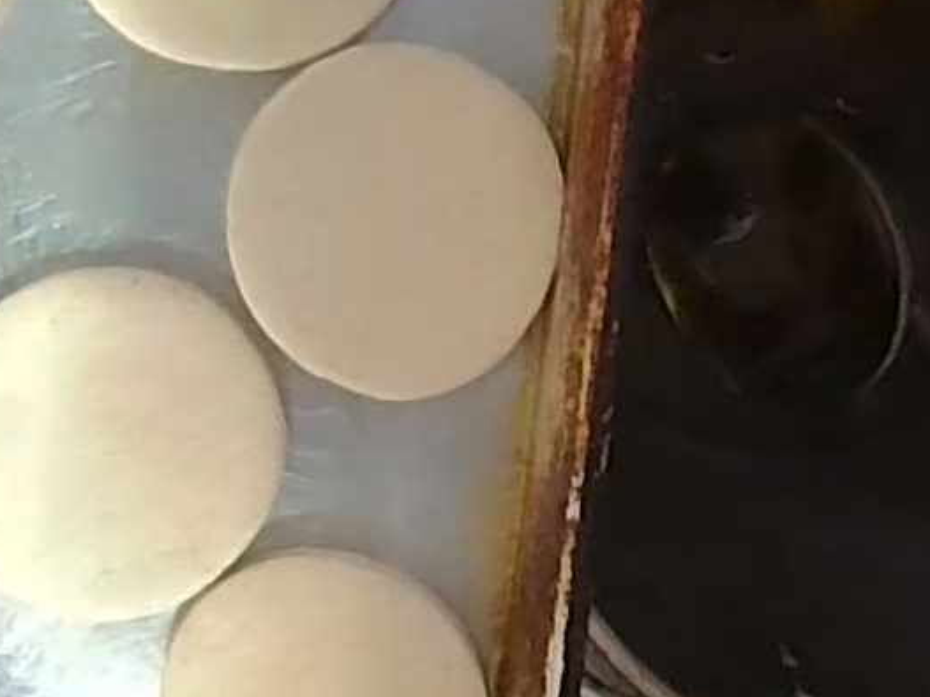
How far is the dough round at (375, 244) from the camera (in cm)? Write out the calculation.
Edge pixels: (395, 42), (395, 402)
True size ≈ 10.5 cm
Apparent size = 402 - 42 = 360 px
Focal length ≈ 1210 px
Depth = focal length * true size / apparent size = 1210 * 10.5 / 360 = 35.3 cm
